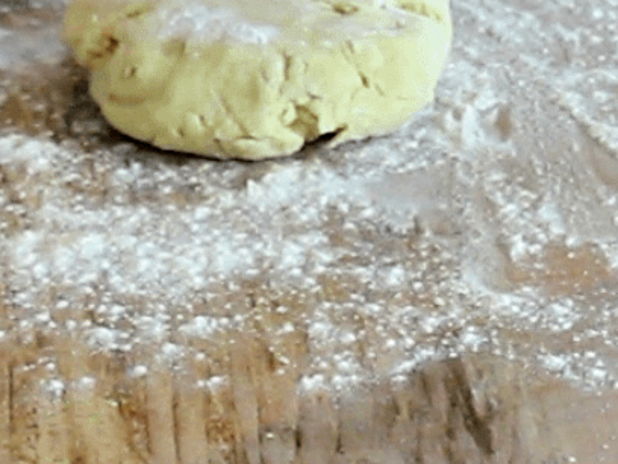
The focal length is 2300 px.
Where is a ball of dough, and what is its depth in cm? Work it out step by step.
Location: (259, 41)
Edges: (68, 44), (450, 38)
Size in pixels = √((450 - 68)² + (44 - 38)²) = 382 px
Real size ≈ 11.8 cm
Distance from the camera = focal length × real size / size in pixels = 2300 × 11.8 / 382 = 71.0 cm
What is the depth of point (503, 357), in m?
0.65
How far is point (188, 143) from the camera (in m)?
0.70
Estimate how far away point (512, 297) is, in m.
0.67
